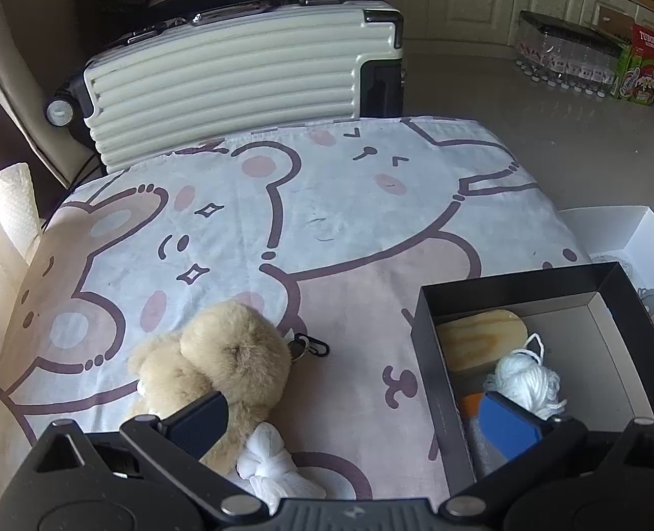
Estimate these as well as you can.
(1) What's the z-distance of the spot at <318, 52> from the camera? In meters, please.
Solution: 0.472 meters
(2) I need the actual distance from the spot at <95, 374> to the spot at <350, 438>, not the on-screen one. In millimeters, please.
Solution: 256 millimeters
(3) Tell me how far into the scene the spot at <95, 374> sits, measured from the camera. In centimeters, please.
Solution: 31.6 centimeters
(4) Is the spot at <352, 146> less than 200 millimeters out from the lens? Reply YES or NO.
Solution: NO
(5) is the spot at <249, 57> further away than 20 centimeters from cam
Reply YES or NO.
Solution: YES
